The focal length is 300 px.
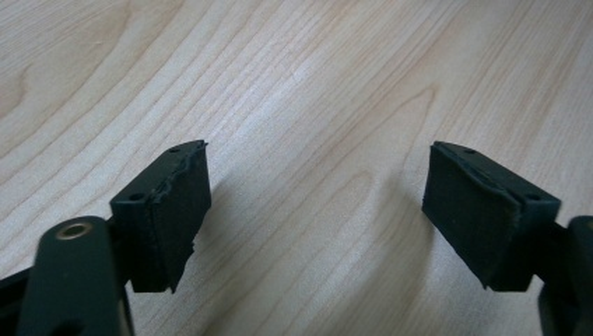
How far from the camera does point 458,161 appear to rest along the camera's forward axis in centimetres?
8.0

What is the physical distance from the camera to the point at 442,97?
0.402ft

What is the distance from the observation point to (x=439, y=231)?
3.71 inches

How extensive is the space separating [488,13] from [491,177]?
0.373ft

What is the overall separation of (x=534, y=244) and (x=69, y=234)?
0.317 ft

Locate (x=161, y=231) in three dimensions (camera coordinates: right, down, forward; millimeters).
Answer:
(-29, 14, 65)

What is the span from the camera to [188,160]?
80mm

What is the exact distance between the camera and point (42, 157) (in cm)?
10.7

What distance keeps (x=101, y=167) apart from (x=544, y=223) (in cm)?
12.8

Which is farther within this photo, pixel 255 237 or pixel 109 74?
pixel 109 74

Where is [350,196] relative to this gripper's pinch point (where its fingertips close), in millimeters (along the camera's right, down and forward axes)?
(9, 8, -6)

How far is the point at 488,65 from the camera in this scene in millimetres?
130

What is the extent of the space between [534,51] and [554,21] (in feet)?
0.077

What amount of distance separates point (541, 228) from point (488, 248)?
12mm

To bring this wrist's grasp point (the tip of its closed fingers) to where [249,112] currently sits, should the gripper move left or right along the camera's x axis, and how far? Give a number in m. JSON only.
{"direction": "left", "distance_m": 0.028}

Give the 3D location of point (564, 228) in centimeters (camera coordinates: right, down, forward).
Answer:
(5.5, 1.2, 6.1)

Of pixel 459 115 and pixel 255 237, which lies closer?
pixel 255 237

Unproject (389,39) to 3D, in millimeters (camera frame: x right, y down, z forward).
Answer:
(41, -56, 133)

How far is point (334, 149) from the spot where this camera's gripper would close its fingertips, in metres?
0.010

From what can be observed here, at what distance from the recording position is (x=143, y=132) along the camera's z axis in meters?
0.112

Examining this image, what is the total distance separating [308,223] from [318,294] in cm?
2.2

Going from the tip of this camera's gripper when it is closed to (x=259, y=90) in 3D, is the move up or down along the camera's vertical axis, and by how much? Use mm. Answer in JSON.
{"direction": "up", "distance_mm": 33}

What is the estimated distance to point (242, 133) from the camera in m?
0.113

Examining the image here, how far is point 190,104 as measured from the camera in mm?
117

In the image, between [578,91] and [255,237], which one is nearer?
[255,237]
